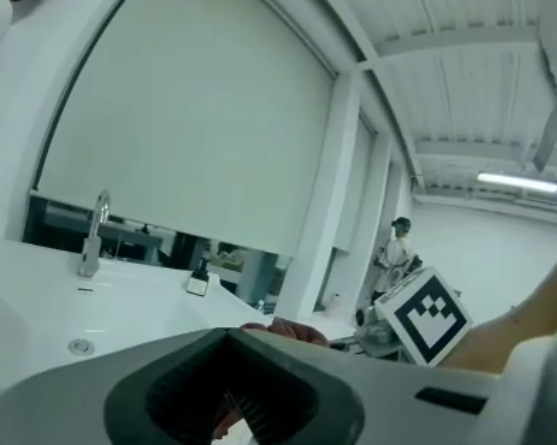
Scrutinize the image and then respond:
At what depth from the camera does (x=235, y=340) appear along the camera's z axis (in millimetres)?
94

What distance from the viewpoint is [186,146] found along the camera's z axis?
87.3cm

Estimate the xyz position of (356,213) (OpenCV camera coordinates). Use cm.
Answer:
(88.8, -10.5, 248.4)

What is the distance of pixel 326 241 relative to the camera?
1651 mm

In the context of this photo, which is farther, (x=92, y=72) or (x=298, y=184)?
(x=298, y=184)

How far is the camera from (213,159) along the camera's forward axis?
0.99 m

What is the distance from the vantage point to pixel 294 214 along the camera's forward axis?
153.3 cm

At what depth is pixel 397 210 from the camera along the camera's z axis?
3.15 meters

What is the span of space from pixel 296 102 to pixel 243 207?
0.87m

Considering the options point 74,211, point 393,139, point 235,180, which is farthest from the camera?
point 393,139

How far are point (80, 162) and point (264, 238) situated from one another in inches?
41.53

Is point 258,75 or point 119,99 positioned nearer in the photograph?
point 119,99

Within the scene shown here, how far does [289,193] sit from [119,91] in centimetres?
113.8

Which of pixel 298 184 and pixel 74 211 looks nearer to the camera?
pixel 74 211

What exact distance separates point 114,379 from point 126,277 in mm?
644

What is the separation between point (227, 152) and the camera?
104.6 centimetres

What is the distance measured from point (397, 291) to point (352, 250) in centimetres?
243.6

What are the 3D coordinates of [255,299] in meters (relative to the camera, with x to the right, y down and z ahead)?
(-0.185, 0.693, 1.854)

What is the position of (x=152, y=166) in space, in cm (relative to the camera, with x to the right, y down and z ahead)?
(-51.1, -24.1, 76.8)

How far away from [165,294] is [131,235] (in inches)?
26.32

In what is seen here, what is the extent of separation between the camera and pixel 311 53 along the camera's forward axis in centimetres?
151.9

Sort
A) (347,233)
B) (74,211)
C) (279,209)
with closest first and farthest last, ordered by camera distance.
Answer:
1. (74,211)
2. (279,209)
3. (347,233)

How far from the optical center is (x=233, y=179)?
43.05 inches
